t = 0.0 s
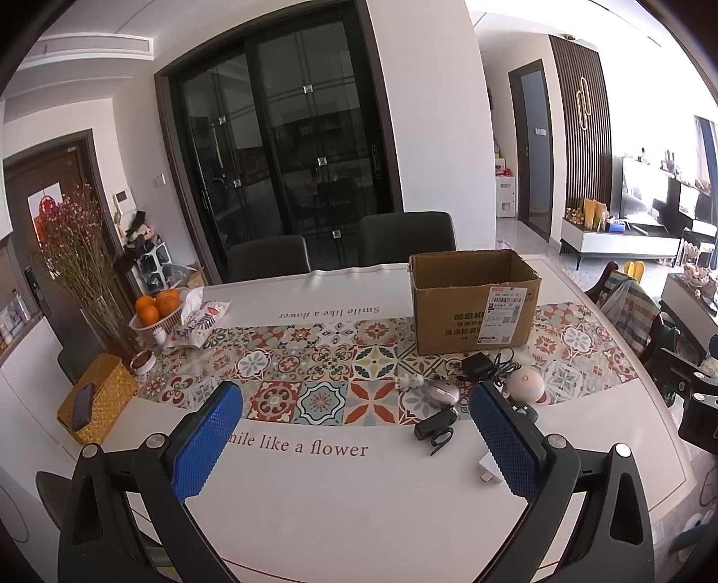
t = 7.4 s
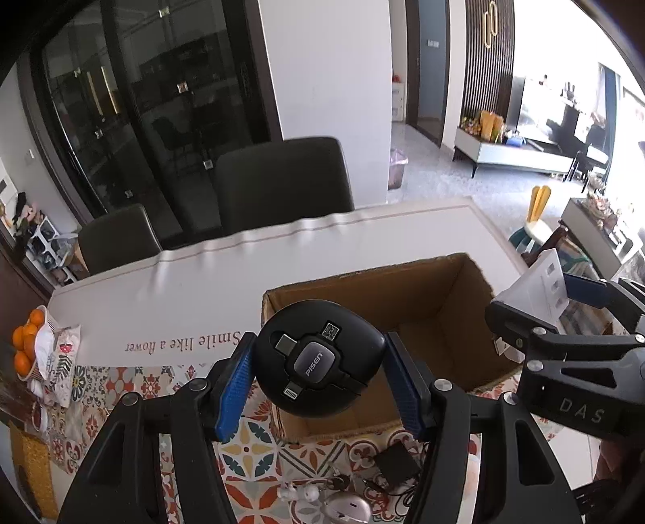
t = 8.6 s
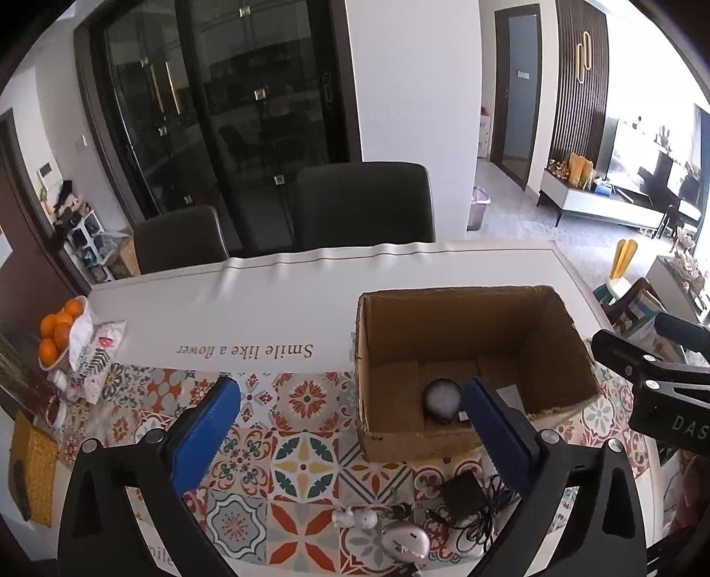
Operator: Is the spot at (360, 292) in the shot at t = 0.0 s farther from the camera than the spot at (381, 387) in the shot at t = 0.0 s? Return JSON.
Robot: {"answer": true}
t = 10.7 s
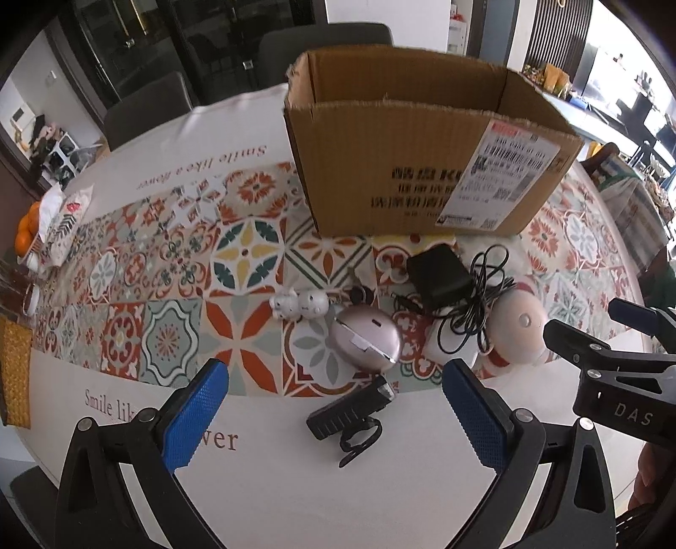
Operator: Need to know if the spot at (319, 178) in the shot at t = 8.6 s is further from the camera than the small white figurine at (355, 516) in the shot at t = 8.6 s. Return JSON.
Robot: {"answer": true}
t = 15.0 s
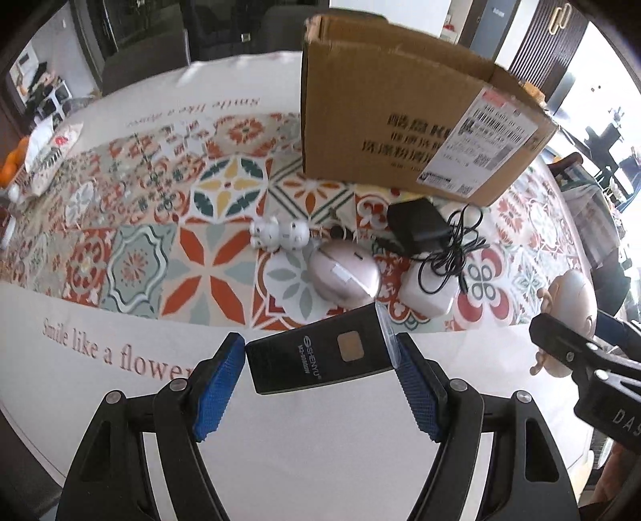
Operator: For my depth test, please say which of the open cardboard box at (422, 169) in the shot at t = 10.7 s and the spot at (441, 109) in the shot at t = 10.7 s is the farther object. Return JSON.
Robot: {"answer": "open cardboard box at (422, 169) in the shot at t = 10.7 s"}
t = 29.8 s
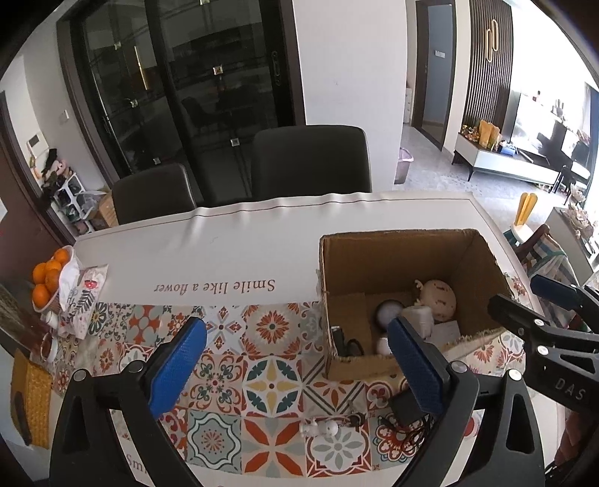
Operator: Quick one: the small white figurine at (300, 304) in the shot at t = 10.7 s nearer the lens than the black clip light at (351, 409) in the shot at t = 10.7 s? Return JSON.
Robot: {"answer": false}
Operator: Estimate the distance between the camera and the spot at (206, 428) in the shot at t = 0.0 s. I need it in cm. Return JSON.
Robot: {"answer_cm": 7.8}
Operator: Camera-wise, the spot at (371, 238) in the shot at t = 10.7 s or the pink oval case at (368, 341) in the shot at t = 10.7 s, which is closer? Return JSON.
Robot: {"answer": "pink oval case at (368, 341) in the shot at t = 10.7 s"}
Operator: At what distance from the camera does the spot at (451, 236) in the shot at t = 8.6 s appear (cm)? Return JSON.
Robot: {"answer_cm": 154.3}
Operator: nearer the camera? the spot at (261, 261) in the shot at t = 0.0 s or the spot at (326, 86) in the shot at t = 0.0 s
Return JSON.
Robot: {"answer": "spot at (261, 261) in the shot at t = 0.0 s"}
